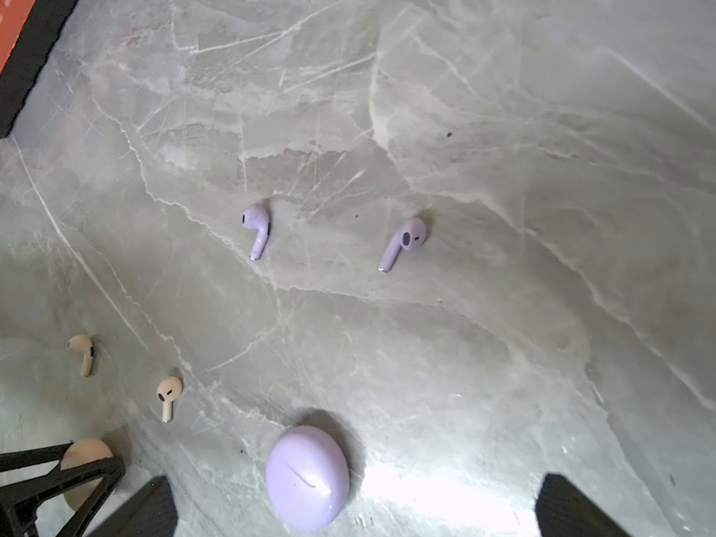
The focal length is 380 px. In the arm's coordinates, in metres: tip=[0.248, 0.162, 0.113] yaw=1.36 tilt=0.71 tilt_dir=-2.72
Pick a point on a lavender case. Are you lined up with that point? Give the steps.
Lavender case: at (306, 475)
Spot straight below the gripper: (446, 411)
Gap right in the image ≈ -0.067 m
Gap up in the image ≈ -0.034 m
Image right, in the arm's axes = (cos(yaw), sin(yaw)) = (cos(1.36), sin(1.36)) = (0.209, 0.978)
Image up, in the arm's axes = (-sin(yaw), cos(yaw)) = (-0.978, 0.209)
Move = gap right * image right + gap up * image up = -0.067 * (0.209, 0.978) + (-0.034) * (-0.978, 0.209) = (0.019, -0.073) m
Goal = tip + move = (0.248, 0.162) + (0.019, -0.073) = (0.267, 0.089) m
Length of the move = sqrt(0.019^2 + (-0.073)^2) = 0.075 m
Lined up (within 0.02 m)? 0.075 >= 0.02, so no
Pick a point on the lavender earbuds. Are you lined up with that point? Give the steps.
Lavender earbuds: at (260, 222)
Spot straight below the gripper: (446, 411)
Gap right in the image ≈ -0.110 m
Gap up in the image ≈ 0.098 m
Image right, in the arm's axes = (cos(yaw), sin(yaw)) = (cos(1.36), sin(1.36)) = (0.209, 0.978)
Image up, in the arm's axes = (-sin(yaw), cos(yaw)) = (-0.978, 0.209)
Move = gap right * image right + gap up * image up = -0.110 * (0.209, 0.978) + 0.098 * (-0.978, 0.209) = (-0.119, -0.087) m
Goal = tip + move = (0.248, 0.162) + (-0.119, -0.087) = (0.129, 0.075) m
Length of the move = sqrt((-0.119)^2 + (-0.087)^2) = 0.147 m
Lined up (within 0.02 m)? 0.147 >= 0.02, so no
